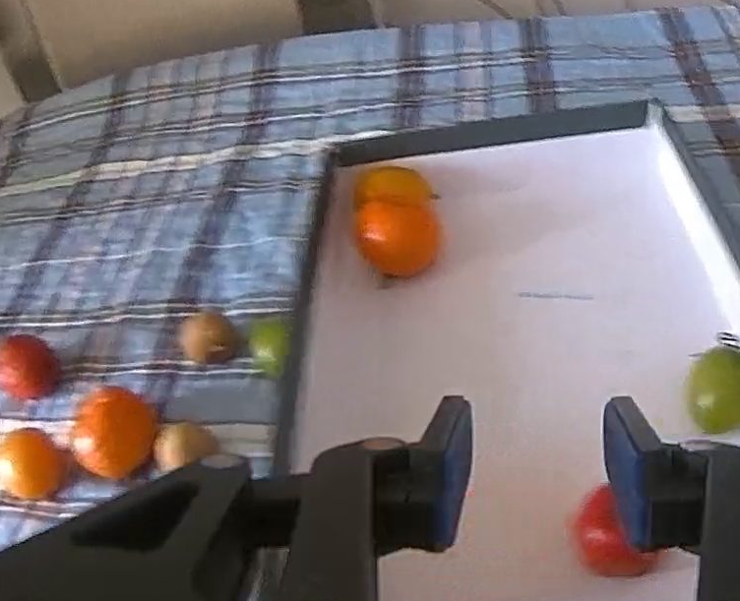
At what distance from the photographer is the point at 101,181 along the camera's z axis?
485mm

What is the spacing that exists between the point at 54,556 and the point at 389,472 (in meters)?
0.045

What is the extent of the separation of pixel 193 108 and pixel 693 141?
0.345 metres

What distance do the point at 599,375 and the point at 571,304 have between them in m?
0.041

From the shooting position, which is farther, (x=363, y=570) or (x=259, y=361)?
(x=259, y=361)

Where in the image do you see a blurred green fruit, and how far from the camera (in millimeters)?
(726,390), 224 millimeters

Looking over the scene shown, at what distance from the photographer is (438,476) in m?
0.096

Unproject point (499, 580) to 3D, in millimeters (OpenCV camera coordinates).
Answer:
(38, 91, 220)

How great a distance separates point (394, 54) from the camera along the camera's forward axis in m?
0.493

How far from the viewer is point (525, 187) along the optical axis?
0.359 m

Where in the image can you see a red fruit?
[606, 532]

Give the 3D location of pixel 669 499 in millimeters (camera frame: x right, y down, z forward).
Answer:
(38, 27, 87)

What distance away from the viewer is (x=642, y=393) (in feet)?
0.852

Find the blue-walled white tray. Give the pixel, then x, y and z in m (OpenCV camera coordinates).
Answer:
[316, 262], at (-0.024, -0.016, 0.320)

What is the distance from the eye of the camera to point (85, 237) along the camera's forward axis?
0.441 m

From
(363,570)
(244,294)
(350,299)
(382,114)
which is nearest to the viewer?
(363,570)

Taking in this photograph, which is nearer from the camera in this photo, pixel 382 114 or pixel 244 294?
pixel 244 294

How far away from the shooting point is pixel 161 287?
0.383 m

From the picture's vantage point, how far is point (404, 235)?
0.320 meters

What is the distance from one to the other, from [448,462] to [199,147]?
1.396ft
